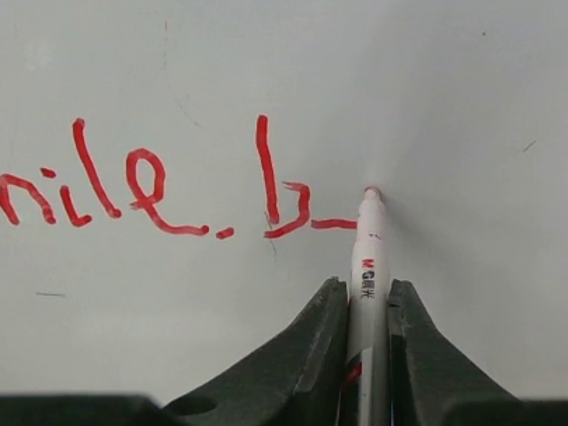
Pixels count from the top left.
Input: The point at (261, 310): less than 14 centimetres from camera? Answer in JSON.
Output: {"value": false}
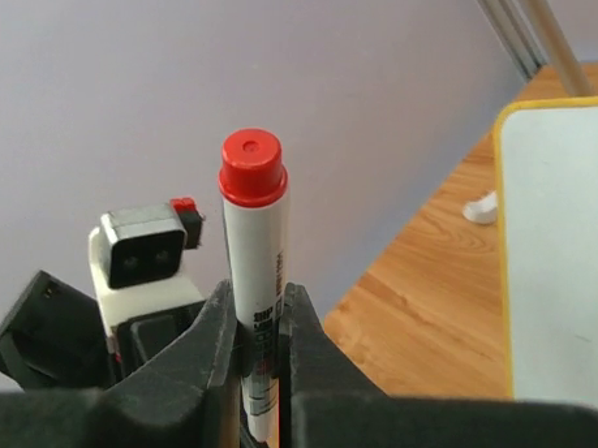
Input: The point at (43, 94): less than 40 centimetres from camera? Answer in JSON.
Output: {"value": false}
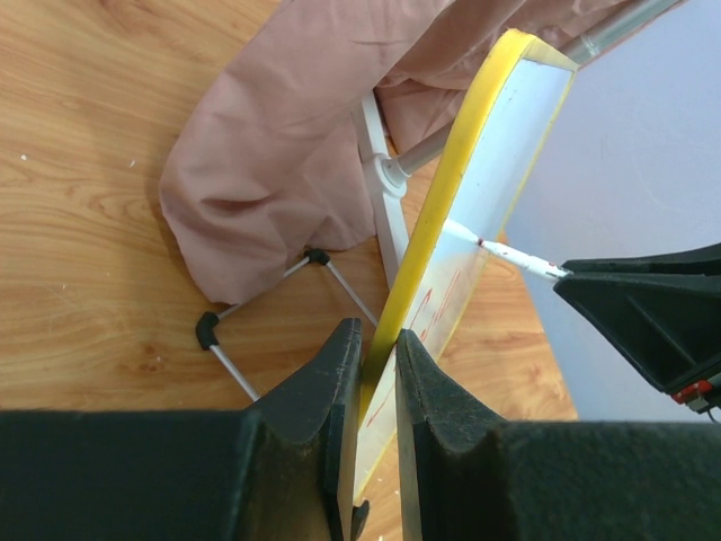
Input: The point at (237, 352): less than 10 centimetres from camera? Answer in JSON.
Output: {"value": false}
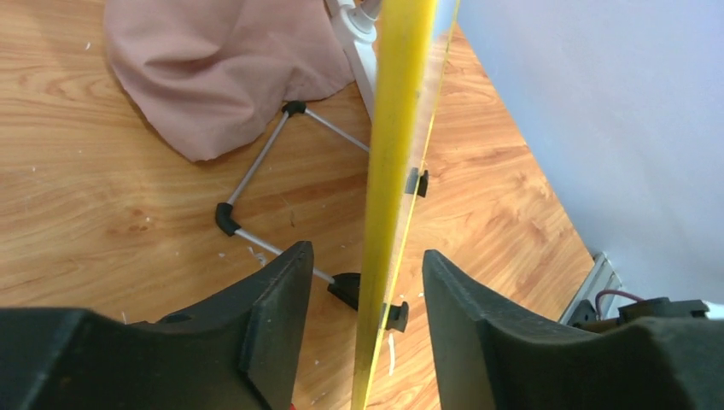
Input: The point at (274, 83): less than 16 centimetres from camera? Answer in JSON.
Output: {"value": false}
